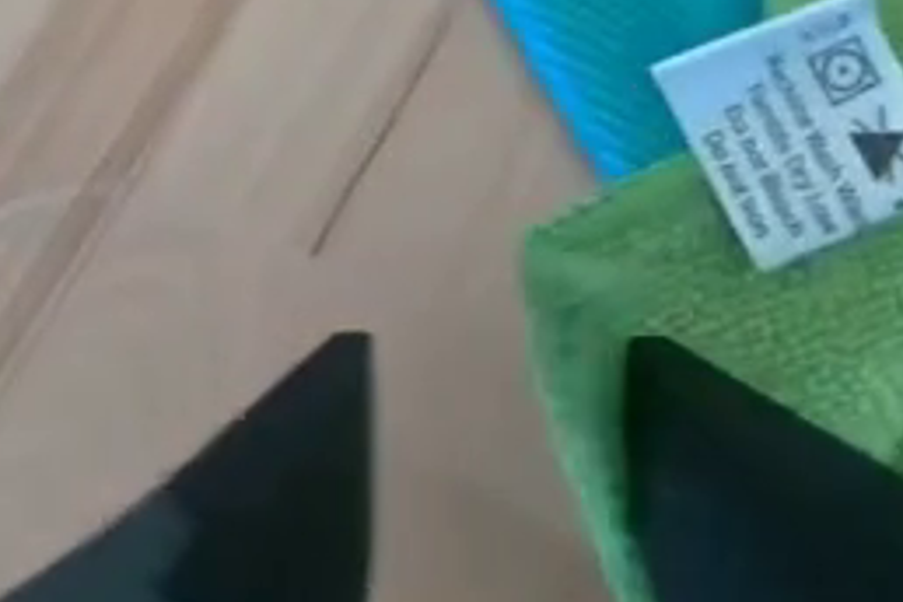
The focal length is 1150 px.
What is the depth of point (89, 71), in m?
0.16
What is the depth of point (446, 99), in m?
0.15
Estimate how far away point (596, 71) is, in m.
0.14
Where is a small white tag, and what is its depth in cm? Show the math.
Pixel: (799, 106)
Edges: (761, 25), (861, 234)
Apparent span = √((861 − 761)² + (234 − 25)²) = 232 px
Actual span ≈ 2.6 cm
Depth = focal length × actual span / apparent span = 1150 × 2.6 / 232 = 12.9 cm
